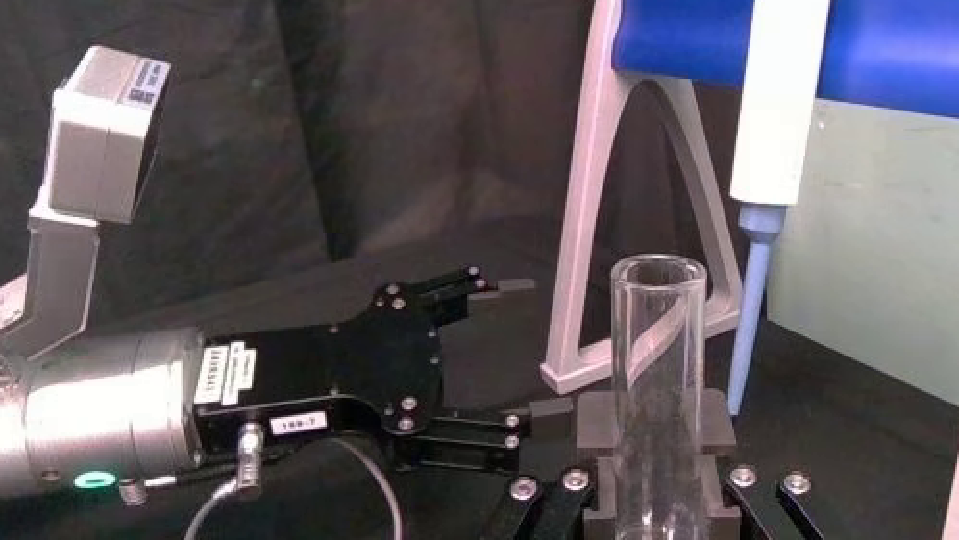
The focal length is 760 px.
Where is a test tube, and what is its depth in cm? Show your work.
Pixel: (640, 535)
Edges: (616, 412), (701, 411)
Size in pixels = √((701 − 616)² + (412 − 411)²) = 85 px
Actual size ≈ 1.6 cm
Distance from the camera = focal length × actual size ÷ size in pixels = 760 × 1.6 ÷ 85 = 14.3 cm
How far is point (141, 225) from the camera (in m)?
0.656
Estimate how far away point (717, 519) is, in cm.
13.7
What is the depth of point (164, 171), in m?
0.652
